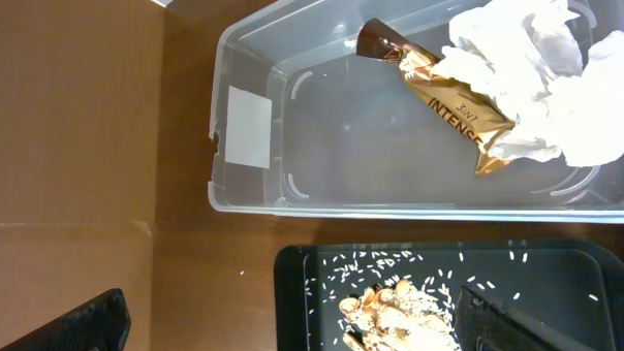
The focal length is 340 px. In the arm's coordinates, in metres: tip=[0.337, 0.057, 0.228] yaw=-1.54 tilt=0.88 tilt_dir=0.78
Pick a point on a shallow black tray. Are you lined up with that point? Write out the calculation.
Shallow black tray: pixel (572, 279)
Spot straight below the gripper: (472, 261)
Offset right in the picture ≈ 0.063 m
Offset up in the picture ≈ -0.009 m
Picture right, in the arm's axes = (cos(yaw), sin(yaw)) = (cos(-1.54), sin(-1.54)) = (0.031, -1.000)
Picture up, in the arm's axes = (-sin(yaw), cos(yaw)) = (1.000, 0.031)
Move = offset right * picture right + offset up * picture up = 0.063 * (0.031, -1.000) + (-0.009) * (1.000, 0.031) = (-0.007, -0.063) m
Target = tip + move = (0.337, 0.057) + (-0.007, -0.063) = (0.330, -0.006) m
Distance to move = sqrt((-0.007)^2 + (-0.063)^2) = 0.063 m
Lined up (within 0.02 m)? 0.063 >= 0.02, so no
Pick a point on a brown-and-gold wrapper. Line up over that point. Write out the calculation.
Brown-and-gold wrapper: pixel (443, 93)
Spot straight below the gripper: (472, 261)
Offset right in the picture ≈ -0.006 m
Offset up in the picture ≈ 0.133 m
Picture right, in the arm's axes = (cos(yaw), sin(yaw)) = (cos(-1.54), sin(-1.54)) = (0.031, -1.000)
Picture up, in the arm's axes = (-sin(yaw), cos(yaw)) = (1.000, 0.031)
Move = offset right * picture right + offset up * picture up = -0.006 * (0.031, -1.000) + 0.133 * (1.000, 0.031) = (0.133, 0.010) m
Target = tip + move = (0.337, 0.057) + (0.133, 0.010) = (0.470, 0.067) m
Distance to move = sqrt(0.133^2 + 0.010^2) = 0.133 m
Already lined up (within 0.02 m)? 0.133 >= 0.02, so no
